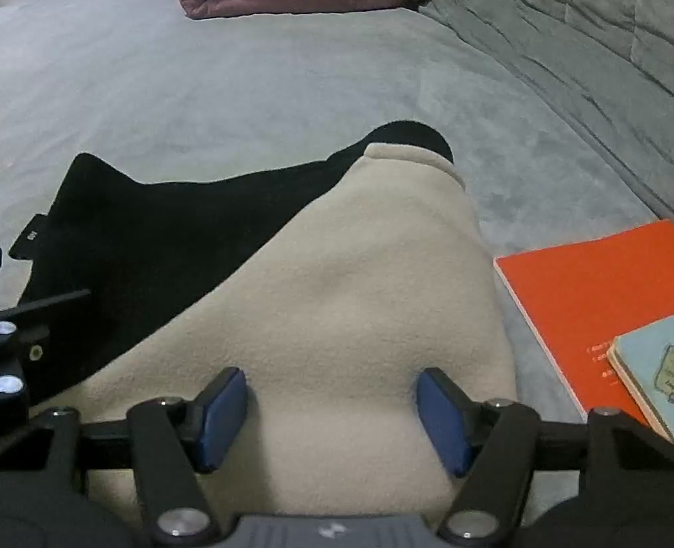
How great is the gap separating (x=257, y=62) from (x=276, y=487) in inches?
21.60

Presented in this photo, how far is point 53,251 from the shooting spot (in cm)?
16.5

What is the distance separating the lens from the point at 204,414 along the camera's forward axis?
97 millimetres

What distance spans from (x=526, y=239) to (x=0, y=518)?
1.025ft

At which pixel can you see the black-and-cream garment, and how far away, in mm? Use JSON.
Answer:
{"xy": [324, 285], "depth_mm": 168}

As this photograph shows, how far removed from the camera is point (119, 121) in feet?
1.437

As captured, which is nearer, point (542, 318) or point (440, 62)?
point (542, 318)

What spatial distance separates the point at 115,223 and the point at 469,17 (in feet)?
2.269

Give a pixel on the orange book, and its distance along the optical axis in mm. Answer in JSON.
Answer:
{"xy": [622, 285], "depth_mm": 261}

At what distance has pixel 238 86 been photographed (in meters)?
0.499

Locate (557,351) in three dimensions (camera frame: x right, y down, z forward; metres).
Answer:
(0.114, 0.041, 0.234)

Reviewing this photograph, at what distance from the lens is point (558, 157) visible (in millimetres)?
376

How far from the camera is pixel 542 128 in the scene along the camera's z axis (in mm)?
408

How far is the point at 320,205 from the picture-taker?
19.5 centimetres

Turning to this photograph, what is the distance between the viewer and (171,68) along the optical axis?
1.826ft

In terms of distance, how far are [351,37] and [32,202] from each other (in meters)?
0.497

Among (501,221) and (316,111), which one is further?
(316,111)

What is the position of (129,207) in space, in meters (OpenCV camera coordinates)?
(-0.088, -0.028, 0.194)

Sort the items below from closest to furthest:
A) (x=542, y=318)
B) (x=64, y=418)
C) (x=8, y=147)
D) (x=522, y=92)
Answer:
(x=64, y=418) < (x=542, y=318) < (x=8, y=147) < (x=522, y=92)
